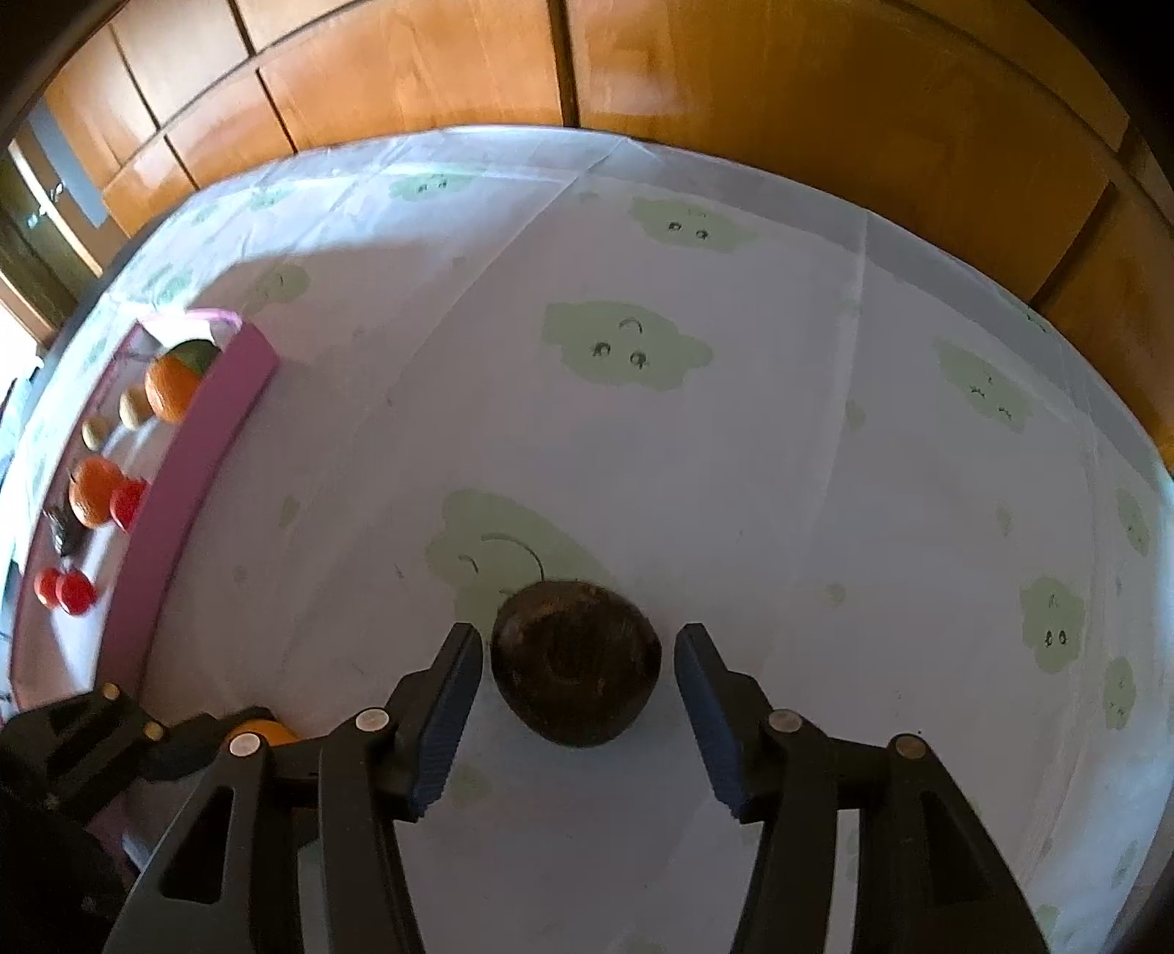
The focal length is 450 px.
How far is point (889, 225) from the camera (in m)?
0.193
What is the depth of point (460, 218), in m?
0.206
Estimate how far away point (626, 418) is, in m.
0.156
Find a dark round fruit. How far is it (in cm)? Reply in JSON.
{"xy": [572, 650], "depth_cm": 10.2}
